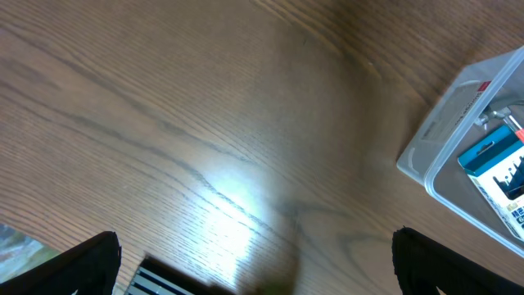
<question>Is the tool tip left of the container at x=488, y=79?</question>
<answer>Yes</answer>
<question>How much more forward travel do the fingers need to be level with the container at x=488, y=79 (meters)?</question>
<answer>Close to 0.207 m.</answer>
